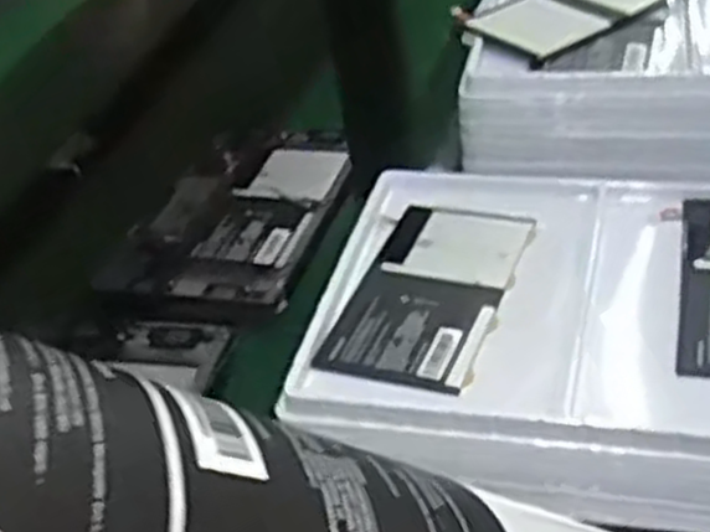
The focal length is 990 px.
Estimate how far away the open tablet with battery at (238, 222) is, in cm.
80.3
